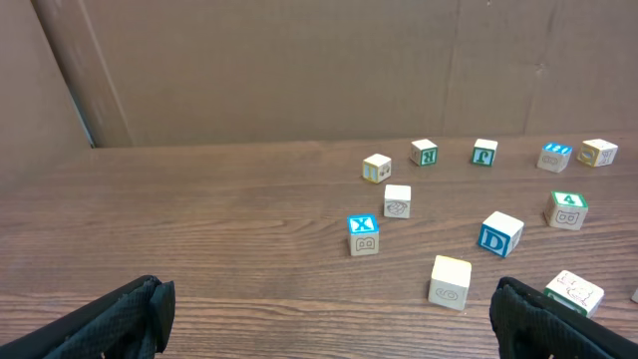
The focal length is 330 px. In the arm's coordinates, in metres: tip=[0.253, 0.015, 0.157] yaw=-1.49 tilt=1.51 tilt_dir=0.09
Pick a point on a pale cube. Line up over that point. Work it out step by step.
Pale cube: at (453, 269)
Spot straight below the gripper: below the image
Gap right in the image ≈ 0.108 m
Gap up in the image ≈ 0.138 m
Image right, in the arm's axes = (cos(yaw), sin(yaw)) = (cos(-1.49), sin(-1.49)) = (0.081, -0.997)
Image up, in the arm's axes = (-sin(yaw), cos(yaw)) = (0.997, 0.081)
Move = gap right × image right + gap up × image up = 0.108 × (0.081, -0.997) + 0.138 × (0.997, 0.081) = (0.146, -0.096) m
Target = tip + move = (0.253, 0.015) + (0.146, -0.096) = (0.399, -0.081) m
Length of the move = √(0.146² + (-0.096)²) = 0.175 m
Lined up before the move (within 0.02 m)? 0.175 ≥ 0.02, so no
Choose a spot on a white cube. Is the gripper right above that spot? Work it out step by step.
White cube: at (397, 197)
Spot straight below the gripper: below the image
Gap right in the image ≈ 0.084 m
Gap up in the image ≈ 0.255 m
Image right, in the arm's axes = (cos(yaw), sin(yaw)) = (cos(-1.49), sin(-1.49)) = (0.081, -0.997)
Image up, in the arm's axes = (-sin(yaw), cos(yaw)) = (0.997, 0.081)
Move = gap right × image right + gap up × image up = 0.084 × (0.081, -0.997) + 0.255 × (0.997, 0.081) = (0.261, -0.063) m
Target = tip + move = (0.253, 0.015) + (0.261, -0.063) = (0.514, -0.048) m
Length of the move = √(0.261² + (-0.063)²) = 0.268 m
Lined up (within 0.02 m)? 0.268 ≥ 0.02, so no
